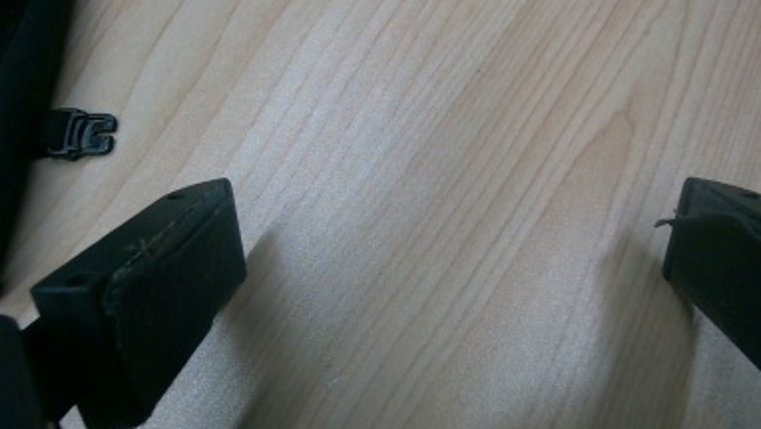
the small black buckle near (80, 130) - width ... 0.7 in
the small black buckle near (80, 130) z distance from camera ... 4.2 in
